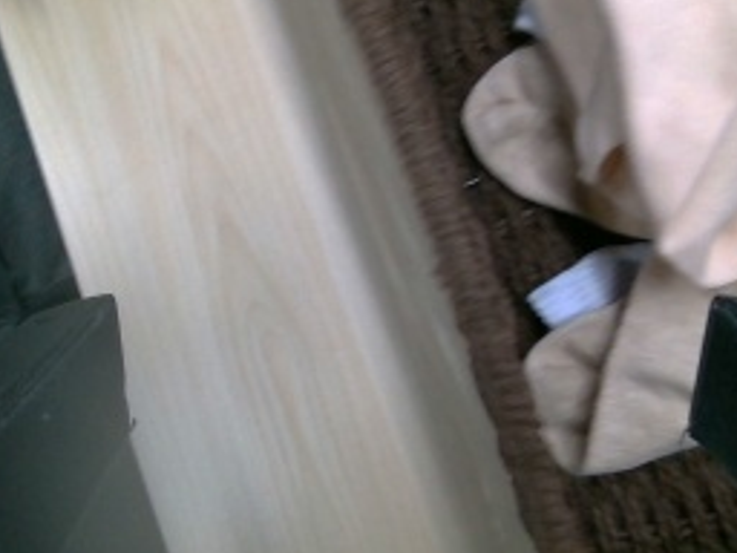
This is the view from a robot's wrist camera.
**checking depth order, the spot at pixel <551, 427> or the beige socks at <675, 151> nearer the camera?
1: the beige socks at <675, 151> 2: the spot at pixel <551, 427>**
1

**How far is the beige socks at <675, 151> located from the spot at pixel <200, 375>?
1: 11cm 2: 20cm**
2

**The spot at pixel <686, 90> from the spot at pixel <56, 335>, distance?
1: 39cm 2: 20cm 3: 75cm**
2

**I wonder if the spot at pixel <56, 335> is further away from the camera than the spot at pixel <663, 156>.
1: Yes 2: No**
2

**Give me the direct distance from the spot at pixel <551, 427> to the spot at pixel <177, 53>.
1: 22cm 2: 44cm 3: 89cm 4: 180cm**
1

